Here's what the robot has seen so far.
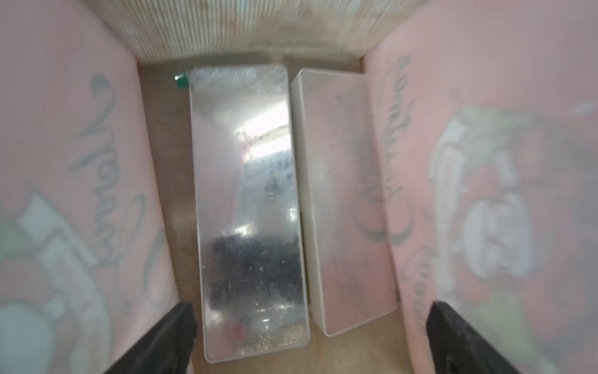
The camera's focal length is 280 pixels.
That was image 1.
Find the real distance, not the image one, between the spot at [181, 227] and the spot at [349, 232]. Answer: 4.6 inches
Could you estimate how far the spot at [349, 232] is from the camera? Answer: 8.3 inches
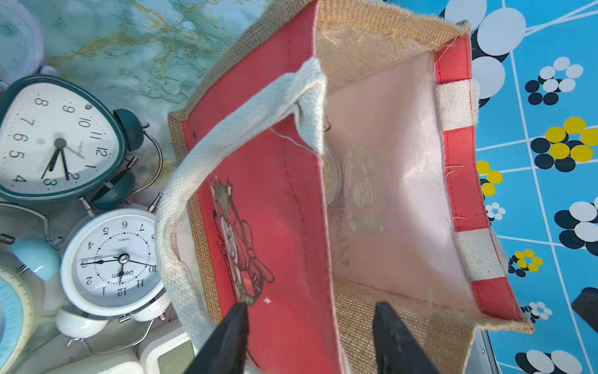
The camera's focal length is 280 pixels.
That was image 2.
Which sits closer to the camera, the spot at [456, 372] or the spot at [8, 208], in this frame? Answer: the spot at [456, 372]
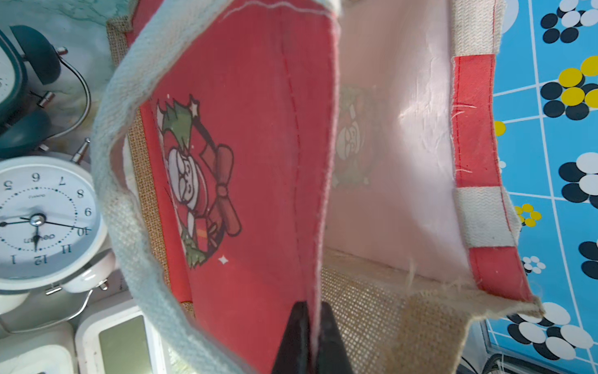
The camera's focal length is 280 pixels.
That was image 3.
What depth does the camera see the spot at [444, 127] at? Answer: 9.0 inches
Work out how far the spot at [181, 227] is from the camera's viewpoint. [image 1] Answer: 6.9 inches
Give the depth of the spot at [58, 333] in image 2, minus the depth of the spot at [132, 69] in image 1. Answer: 3.3 inches
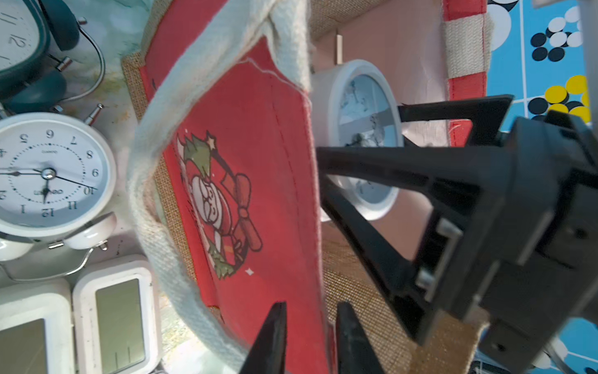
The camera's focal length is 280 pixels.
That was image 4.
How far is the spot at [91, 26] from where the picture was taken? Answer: 9.1 inches
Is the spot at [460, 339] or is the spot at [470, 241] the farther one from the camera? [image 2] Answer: the spot at [470, 241]
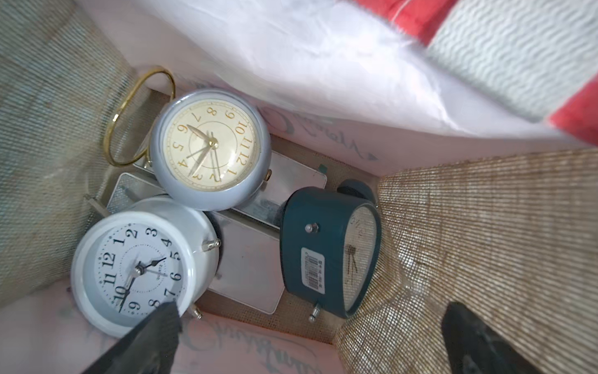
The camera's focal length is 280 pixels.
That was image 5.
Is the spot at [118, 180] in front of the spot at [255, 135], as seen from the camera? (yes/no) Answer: no
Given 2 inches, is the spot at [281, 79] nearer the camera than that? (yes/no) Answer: no
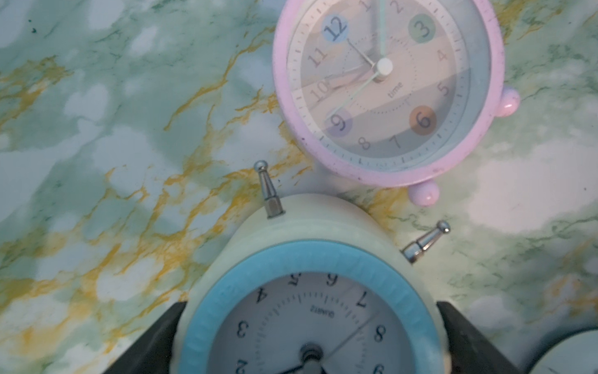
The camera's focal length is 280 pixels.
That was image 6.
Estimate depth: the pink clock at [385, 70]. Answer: 4.2 inches
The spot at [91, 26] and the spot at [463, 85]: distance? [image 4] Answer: 12.5 inches
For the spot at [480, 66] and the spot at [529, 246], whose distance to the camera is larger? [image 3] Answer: the spot at [529, 246]
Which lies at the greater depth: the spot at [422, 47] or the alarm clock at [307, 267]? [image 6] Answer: the spot at [422, 47]
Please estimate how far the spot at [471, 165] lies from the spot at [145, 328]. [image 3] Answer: 11.4 inches
